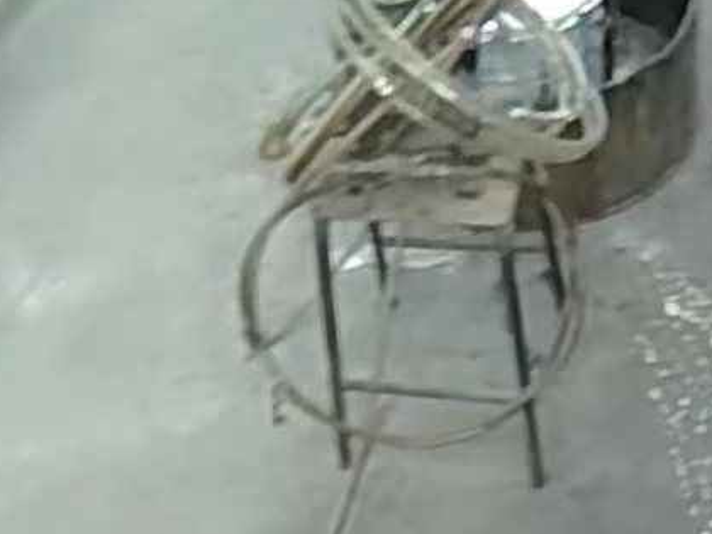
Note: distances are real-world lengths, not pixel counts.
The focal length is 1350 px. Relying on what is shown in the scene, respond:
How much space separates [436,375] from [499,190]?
0.47 metres

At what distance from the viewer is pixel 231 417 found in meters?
1.84

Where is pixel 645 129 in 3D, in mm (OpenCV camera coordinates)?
(424, -201, 1942)

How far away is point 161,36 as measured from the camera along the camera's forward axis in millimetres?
2307

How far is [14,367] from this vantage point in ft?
6.48

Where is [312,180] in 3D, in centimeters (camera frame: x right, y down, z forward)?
(-4.5, -9.5, 146.7)

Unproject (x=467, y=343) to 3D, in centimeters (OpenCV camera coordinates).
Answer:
(15.8, 10.7, 189.1)

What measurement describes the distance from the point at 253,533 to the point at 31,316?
0.54m

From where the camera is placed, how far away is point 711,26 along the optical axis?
2.23 metres

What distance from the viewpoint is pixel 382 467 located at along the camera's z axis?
1.78 m

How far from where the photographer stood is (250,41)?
7.561 feet

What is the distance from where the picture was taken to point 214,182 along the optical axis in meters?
2.12

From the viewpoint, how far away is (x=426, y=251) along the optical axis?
1960 mm

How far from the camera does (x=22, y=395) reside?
6.379ft
